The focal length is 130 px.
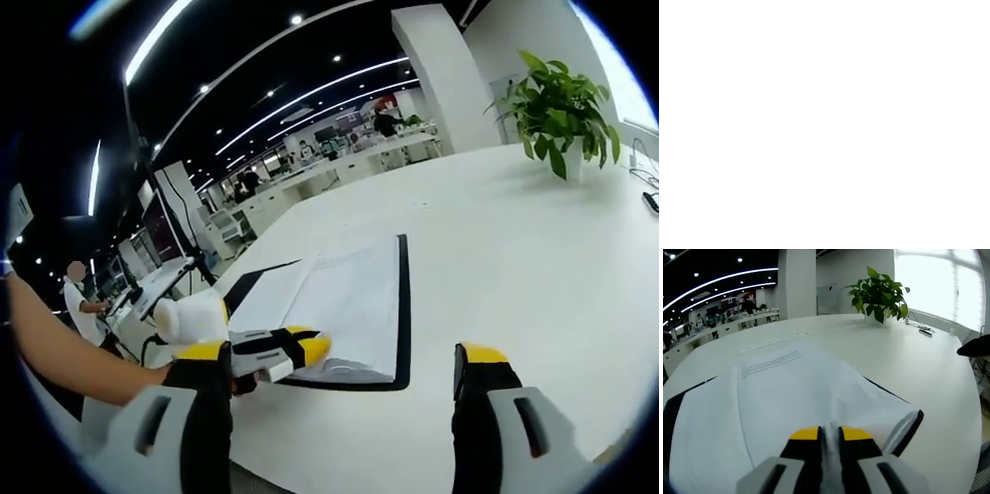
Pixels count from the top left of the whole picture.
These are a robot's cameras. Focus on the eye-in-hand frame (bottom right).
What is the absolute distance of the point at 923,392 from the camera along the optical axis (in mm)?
168

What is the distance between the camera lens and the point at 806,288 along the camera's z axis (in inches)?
94.52

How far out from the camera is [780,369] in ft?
0.747

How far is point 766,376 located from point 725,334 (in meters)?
2.199

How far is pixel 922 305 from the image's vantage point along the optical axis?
1.423m

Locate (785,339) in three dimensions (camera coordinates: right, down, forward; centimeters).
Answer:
(-14.8, -11.4, 43.0)

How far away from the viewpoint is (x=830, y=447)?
0.327ft

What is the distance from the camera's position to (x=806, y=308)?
265.3cm

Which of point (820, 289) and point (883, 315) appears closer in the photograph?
point (883, 315)

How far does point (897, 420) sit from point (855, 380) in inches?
3.65

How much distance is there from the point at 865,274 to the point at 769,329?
2.597m

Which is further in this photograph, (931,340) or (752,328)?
(752,328)

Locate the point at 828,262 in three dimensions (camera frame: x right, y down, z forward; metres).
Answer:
(0.038, -3.154, 2.658)

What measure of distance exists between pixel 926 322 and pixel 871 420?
2.228m

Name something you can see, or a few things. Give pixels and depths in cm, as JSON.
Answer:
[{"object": "page", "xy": [799, 388], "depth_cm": 17.8}]

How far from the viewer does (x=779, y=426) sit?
120 millimetres

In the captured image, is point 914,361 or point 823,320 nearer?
point 914,361

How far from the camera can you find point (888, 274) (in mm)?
1663
